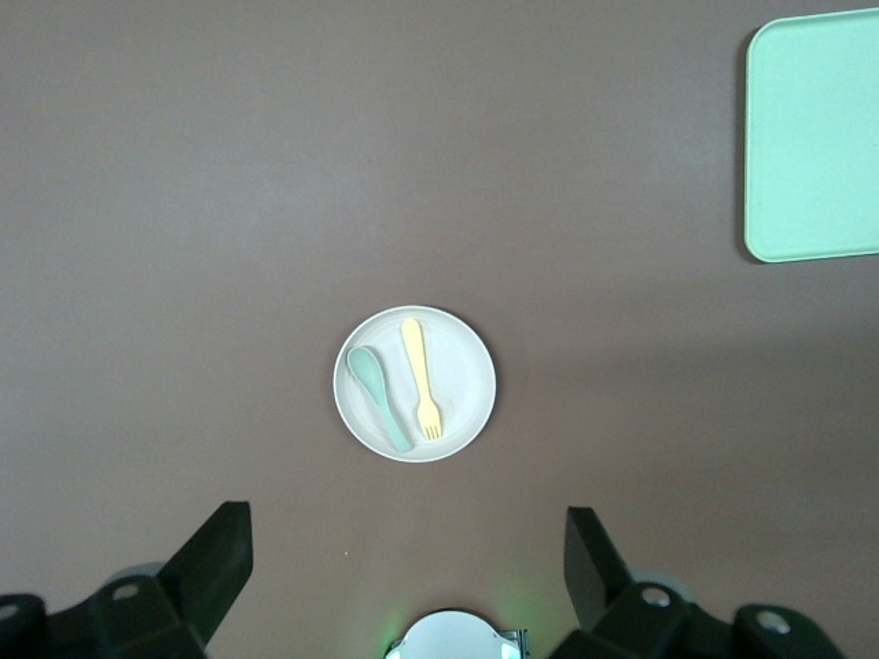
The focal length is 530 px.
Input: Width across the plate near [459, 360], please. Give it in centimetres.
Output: 20.0 cm.
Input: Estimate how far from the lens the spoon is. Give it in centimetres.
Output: 65.8 cm.
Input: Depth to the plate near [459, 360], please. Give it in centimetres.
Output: 66.4 cm.
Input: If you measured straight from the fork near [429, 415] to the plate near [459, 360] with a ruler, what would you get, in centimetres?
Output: 8.0 cm.
